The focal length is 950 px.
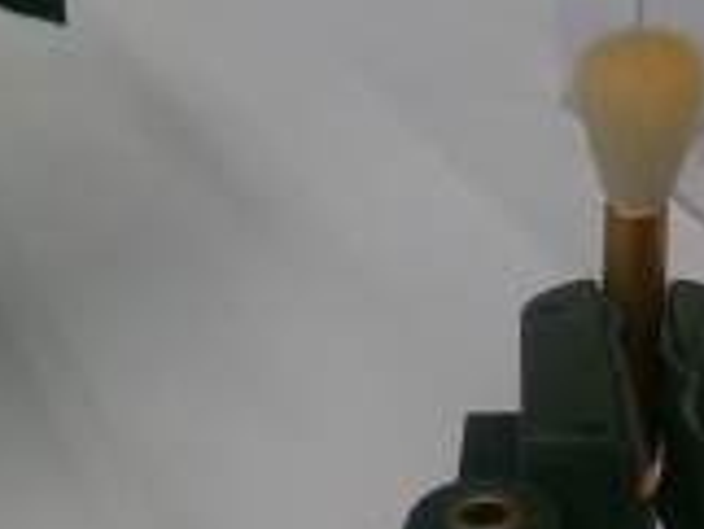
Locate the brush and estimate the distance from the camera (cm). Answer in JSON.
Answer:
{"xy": [640, 128], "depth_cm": 7.9}

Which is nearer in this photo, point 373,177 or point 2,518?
point 2,518

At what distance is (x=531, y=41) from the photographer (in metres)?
0.334

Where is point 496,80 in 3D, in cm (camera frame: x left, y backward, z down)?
(-5.0, -32.3, -6.2)

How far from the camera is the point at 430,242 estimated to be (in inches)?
10.95

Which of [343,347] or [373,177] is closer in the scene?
[343,347]

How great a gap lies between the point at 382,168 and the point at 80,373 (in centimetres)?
10.5

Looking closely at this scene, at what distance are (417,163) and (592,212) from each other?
0.059 m

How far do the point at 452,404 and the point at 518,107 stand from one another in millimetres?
117

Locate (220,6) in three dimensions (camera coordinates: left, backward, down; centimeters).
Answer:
(4.6, -37.7, -9.6)

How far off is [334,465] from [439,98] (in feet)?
0.456

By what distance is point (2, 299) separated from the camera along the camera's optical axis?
0.965 ft

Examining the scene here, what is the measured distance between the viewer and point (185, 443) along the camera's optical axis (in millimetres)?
249

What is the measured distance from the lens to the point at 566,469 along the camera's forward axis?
7.2 cm

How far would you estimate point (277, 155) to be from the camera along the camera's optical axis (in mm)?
315

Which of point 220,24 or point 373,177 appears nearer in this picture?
point 373,177

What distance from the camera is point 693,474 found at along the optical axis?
3.03 inches

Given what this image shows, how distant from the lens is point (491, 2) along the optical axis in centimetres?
35.2
